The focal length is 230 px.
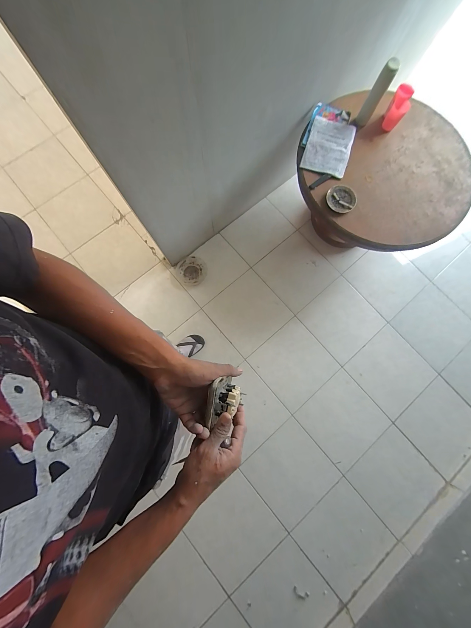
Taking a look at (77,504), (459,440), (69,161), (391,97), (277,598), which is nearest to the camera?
(77,504)

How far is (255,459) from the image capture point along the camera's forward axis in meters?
1.239

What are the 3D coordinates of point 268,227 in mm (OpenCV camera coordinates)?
(216, -559, 1475)

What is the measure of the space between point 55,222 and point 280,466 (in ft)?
6.582

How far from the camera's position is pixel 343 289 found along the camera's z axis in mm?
1411

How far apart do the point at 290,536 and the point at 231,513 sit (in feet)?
1.078

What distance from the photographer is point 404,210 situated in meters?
1.009

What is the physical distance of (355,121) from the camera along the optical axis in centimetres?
104.8

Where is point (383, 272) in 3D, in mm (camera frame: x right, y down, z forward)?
(920, -258, 1411)

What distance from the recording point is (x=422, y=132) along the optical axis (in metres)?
1.059

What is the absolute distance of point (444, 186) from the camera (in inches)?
40.63

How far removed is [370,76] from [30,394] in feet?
6.105

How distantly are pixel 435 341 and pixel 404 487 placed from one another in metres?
0.819

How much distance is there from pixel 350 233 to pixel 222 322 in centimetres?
80.7

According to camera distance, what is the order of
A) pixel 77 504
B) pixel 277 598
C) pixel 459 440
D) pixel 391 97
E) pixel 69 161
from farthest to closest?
pixel 69 161 > pixel 459 440 > pixel 277 598 > pixel 391 97 > pixel 77 504

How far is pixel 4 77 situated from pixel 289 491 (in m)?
3.177

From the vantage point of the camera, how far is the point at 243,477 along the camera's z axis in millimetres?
1223

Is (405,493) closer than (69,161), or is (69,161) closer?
(405,493)

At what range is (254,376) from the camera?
133.3cm

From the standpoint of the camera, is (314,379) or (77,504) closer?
(77,504)

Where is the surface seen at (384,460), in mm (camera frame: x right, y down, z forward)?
(807, 797, 1232)

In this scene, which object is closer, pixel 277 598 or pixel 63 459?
pixel 63 459

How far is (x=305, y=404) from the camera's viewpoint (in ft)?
4.277
